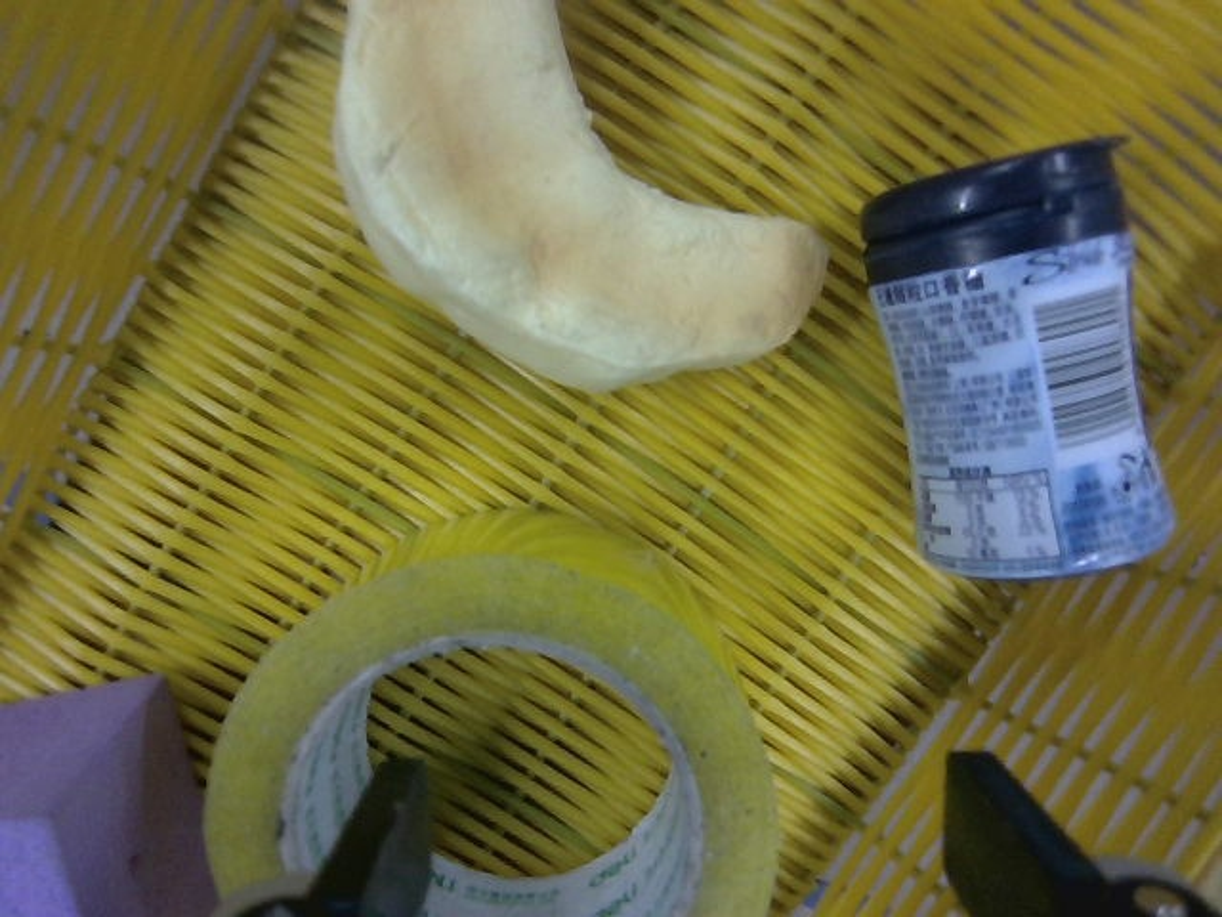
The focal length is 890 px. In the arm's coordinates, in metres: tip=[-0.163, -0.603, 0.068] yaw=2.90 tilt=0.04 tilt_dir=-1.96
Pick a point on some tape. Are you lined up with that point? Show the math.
Tape: pixel (558, 587)
Spot straight below the gripper: (677, 761)
Gap right in the picture: about -0.022 m
Gap up in the picture: about 0.034 m
Picture right, in the arm's axes = (cos(yaw), sin(yaw)) = (cos(2.90), sin(2.90)) = (-0.971, 0.239)
Picture up, in the arm's axes = (-sin(yaw), cos(yaw)) = (-0.239, -0.971)
Move = gap right * picture right + gap up * picture up = -0.022 * (-0.971, 0.239) + 0.034 * (-0.239, -0.971) = (0.013, -0.038) m
Target = tip + move = (-0.163, -0.603) + (0.013, -0.038) = (-0.150, -0.641) m
Length of the move = sqrt(0.013^2 + (-0.038)^2) = 0.040 m
Lined up (within 0.02 m)? 0.040 >= 0.02, so no
